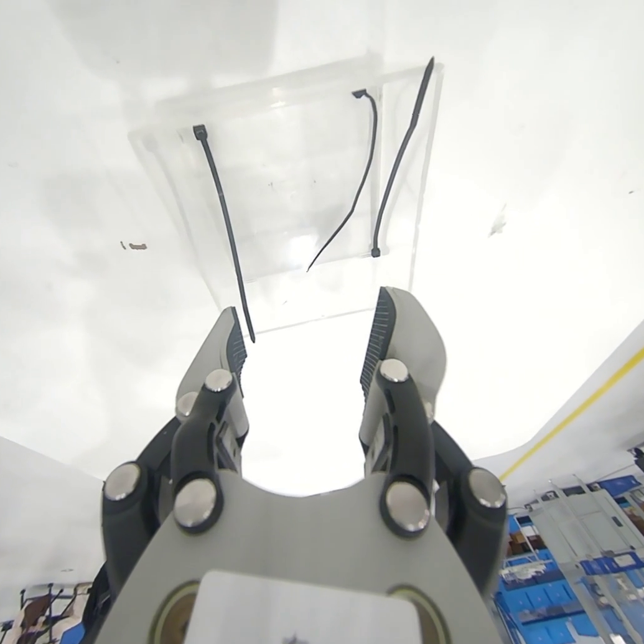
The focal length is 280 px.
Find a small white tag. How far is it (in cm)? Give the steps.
Location: (242, 615)
Edges: (192, 614), (417, 614)
Apparent size = 417 - 192 = 225 px
Real size ≈ 3.5 cm
Distance = focal length · real size / apparent size = 280 · 3.5 / 225 = 4.4 cm
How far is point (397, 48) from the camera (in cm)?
10.6
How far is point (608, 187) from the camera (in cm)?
15.9
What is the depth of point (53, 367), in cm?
19.4
